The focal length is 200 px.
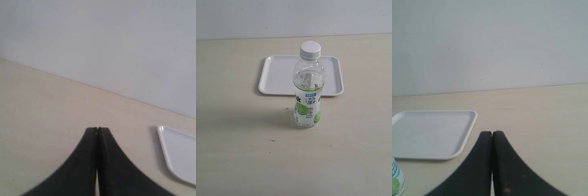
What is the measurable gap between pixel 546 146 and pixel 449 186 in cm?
38.7

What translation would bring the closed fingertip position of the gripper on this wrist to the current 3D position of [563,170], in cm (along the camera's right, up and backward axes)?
(12.9, -10.0, -24.5)

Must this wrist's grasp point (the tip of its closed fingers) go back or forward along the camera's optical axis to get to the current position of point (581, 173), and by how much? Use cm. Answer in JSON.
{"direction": "forward", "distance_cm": 23.4}

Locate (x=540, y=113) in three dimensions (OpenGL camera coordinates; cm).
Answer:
(13.2, -4.1, -53.1)

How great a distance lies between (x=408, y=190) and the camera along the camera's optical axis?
37.2 centimetres

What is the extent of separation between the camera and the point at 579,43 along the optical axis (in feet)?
1.955

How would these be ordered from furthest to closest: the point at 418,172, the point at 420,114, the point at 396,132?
1. the point at 420,114
2. the point at 396,132
3. the point at 418,172

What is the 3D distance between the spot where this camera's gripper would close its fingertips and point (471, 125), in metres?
0.398

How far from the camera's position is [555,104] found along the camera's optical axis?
559 mm

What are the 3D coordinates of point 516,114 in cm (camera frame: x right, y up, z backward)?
(7.1, -4.4, -54.1)

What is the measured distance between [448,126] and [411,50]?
29.2 centimetres

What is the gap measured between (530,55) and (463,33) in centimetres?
21.5

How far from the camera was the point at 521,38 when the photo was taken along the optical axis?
0.599 meters

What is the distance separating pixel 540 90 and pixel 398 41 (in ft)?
1.558

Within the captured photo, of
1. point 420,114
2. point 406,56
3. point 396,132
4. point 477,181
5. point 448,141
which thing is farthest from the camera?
point 406,56

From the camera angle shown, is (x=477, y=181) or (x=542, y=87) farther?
(x=542, y=87)

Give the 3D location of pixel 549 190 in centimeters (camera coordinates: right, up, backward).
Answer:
(1.8, -2.9, -6.4)

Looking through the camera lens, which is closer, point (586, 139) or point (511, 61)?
point (586, 139)

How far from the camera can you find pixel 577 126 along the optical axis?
0.466 metres

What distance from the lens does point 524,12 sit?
56.0 centimetres

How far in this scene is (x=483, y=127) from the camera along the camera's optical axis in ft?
1.671

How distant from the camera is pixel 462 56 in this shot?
2.104ft

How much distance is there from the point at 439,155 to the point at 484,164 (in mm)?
385

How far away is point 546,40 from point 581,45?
0.105 metres

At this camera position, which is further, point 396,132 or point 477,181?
point 396,132

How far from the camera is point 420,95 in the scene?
2.377 feet

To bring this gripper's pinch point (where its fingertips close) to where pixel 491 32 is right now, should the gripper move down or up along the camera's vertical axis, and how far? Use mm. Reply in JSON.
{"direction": "up", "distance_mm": 224}
